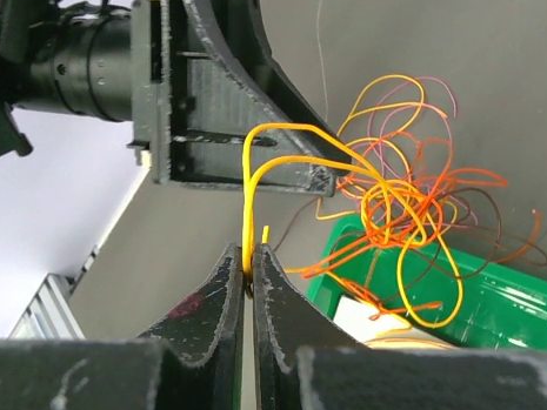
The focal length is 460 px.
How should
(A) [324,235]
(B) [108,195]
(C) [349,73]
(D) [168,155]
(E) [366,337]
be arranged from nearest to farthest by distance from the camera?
(D) [168,155] → (E) [366,337] → (A) [324,235] → (C) [349,73] → (B) [108,195]

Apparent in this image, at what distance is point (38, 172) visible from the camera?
2.184ft

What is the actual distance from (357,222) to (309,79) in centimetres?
23.1

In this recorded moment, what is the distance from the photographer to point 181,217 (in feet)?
2.043

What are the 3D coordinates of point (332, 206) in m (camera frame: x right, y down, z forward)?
(0.063, 0.001, 0.498)

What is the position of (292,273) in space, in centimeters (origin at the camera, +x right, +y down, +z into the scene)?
(2.0, 7.2, 48.9)

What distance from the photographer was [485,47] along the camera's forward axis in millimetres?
452

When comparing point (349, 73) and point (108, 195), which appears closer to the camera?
point (349, 73)

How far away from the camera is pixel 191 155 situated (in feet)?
0.724

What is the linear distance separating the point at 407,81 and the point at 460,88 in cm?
5.7

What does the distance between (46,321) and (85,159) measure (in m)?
0.271

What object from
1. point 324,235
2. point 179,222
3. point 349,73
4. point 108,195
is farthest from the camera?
point 108,195

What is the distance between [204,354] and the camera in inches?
2.65

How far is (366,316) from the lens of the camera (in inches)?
16.53

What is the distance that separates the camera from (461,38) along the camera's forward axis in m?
0.469

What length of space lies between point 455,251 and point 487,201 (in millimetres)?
83

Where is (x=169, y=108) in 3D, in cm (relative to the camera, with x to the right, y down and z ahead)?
(-4.7, -4.4, 20.9)

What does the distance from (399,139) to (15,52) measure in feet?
1.173

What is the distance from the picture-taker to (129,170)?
0.764 metres

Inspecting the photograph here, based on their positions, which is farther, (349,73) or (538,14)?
(349,73)

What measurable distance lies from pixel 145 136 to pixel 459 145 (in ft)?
1.064

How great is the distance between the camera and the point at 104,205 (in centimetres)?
76.6

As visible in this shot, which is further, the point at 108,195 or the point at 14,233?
the point at 108,195
